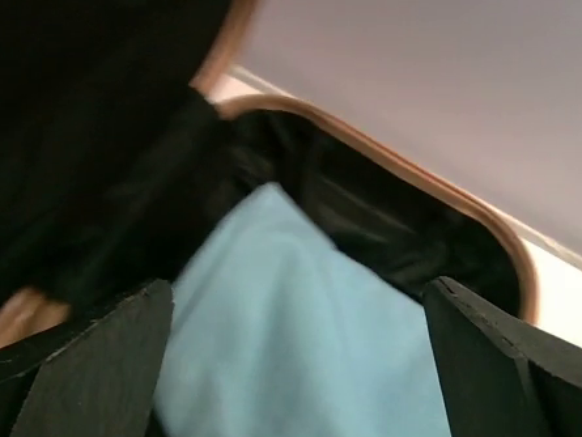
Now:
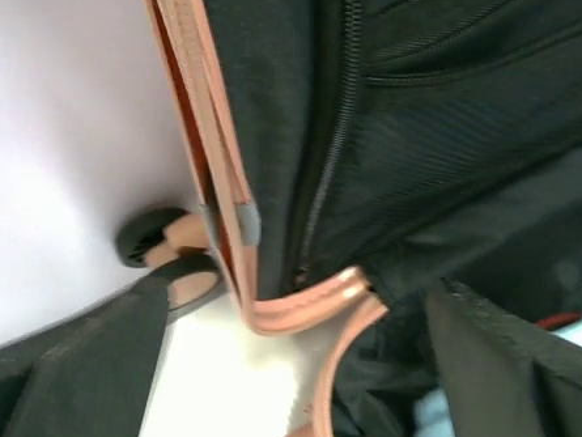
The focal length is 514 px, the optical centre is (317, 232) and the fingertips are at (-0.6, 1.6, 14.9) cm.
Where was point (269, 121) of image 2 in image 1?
out of view
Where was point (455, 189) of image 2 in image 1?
[85, 184]
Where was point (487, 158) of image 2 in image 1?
[99, 150]
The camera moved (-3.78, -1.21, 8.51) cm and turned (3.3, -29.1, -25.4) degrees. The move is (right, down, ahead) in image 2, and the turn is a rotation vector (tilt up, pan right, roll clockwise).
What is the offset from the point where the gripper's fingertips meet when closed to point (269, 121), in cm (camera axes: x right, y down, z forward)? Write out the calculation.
Match in image 1: out of view, so can't triangulate
Depth by eye ≈ 19.1 cm
Right of the camera = (x − centre x) × depth / focal length = (269 − 317) × 19.1 / 514 = -1.8 cm
Down from the camera = (y − centre y) × depth / focal length = (121 − 232) × 19.1 / 514 = -4.1 cm
Offset = (right, down, depth) − fingertips = (-1.8, -4.1, 19.1) − (-0.6, 1.6, 14.9) = (-1.2, -5.7, 4.2) cm
Would the fingertips close on that exact spot? no
